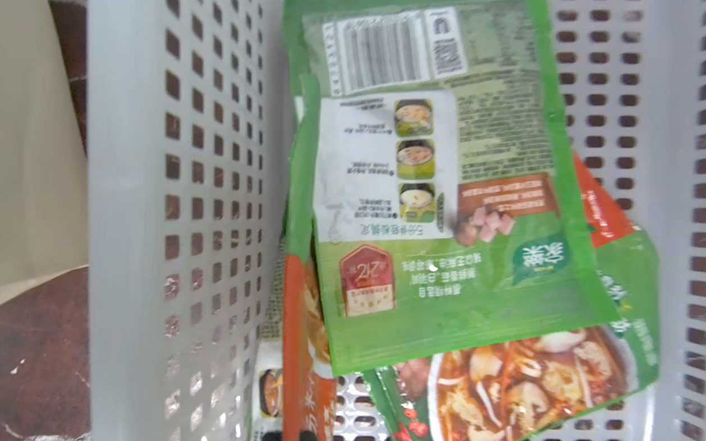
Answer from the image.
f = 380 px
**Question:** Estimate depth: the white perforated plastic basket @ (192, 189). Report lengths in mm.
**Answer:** 107mm or so.

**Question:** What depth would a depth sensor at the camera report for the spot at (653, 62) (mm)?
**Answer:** That's 218mm.

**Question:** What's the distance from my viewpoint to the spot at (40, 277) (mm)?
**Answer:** Estimated at 129mm.

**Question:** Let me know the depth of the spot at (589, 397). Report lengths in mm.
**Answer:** I'd estimate 205mm.

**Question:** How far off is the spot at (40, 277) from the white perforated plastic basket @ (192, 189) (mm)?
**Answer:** The distance is about 83mm.

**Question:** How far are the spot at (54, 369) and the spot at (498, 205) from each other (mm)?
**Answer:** 233mm

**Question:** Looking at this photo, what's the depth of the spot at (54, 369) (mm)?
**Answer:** Looks like 173mm.

